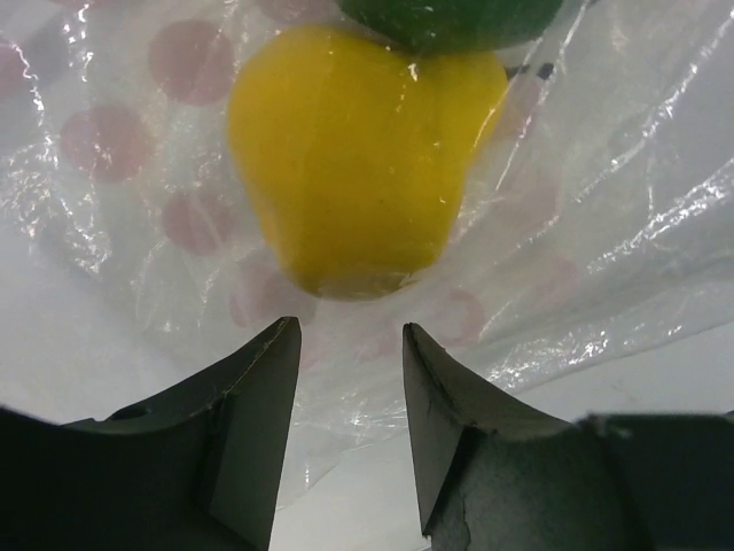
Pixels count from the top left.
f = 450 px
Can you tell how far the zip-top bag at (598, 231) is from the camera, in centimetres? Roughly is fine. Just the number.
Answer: 19
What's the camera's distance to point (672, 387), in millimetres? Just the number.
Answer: 252
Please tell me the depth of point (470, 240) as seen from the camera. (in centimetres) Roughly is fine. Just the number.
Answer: 19
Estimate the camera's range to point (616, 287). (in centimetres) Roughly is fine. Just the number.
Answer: 21
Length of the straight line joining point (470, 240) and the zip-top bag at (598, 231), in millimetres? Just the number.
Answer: 57
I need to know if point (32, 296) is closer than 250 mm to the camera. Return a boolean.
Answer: true
